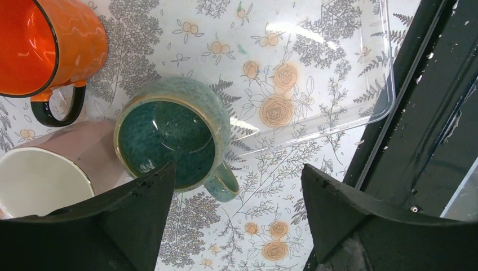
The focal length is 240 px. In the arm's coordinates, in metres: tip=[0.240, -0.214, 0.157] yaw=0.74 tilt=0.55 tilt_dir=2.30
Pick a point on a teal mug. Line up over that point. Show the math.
Teal mug: at (169, 135)
Where the gripper would land: (237, 114)
Offset right in the image ≈ -0.080 m
Offset up in the image ≈ -0.023 m
Image right, in the arm's axes = (cos(yaw), sin(yaw)) = (cos(0.74), sin(0.74)) = (0.738, 0.674)
Image up, in the arm's axes = (-sin(yaw), cos(yaw)) = (-0.674, 0.738)
Move = offset right * image right + offset up * image up = -0.080 * (0.738, 0.674) + (-0.023) * (-0.674, 0.738) = (-0.044, -0.071) m
New position = tip + move = (0.240, -0.214) + (-0.044, -0.071) = (0.196, -0.285) m
Length of the move = sqrt((-0.044)^2 + (-0.071)^2) = 0.084 m
Lined up already (within 0.02 m)? 0.084 >= 0.02, so no
